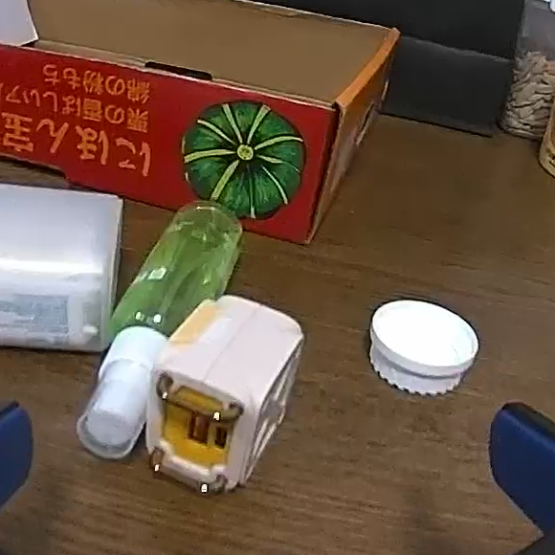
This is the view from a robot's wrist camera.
Question: If the green spray bottle at 173,287 tows the white lid behind it, which way is the pair heading in the image, right or left?
Answer: left

Question: For someone standing behind the camera and facing the same way, is the green spray bottle at 173,287 to their right or left of the white lid?
Answer: left

Question: If the photo were flipped upside down, which of the white plug adapter or the green spray bottle at 173,287 would end up nearer the bottom edge?
Answer: the green spray bottle

Question: Sweeping a ruler's edge top-to-bottom across the picture, which object does it meet first, the green spray bottle at 173,287 or the white plug adapter?
Answer: the green spray bottle

